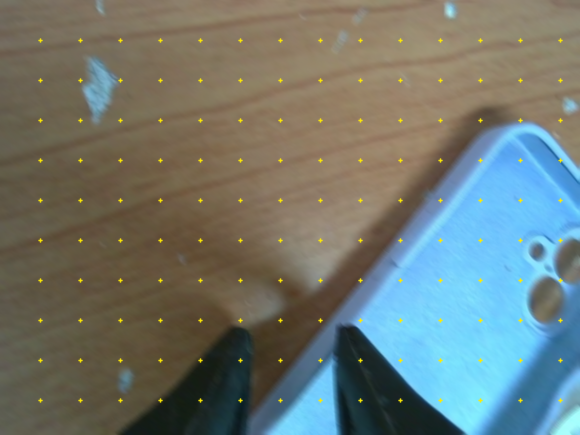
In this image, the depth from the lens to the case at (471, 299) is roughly 11.8 cm.
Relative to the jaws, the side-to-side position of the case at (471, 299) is 6.0 cm to the right.
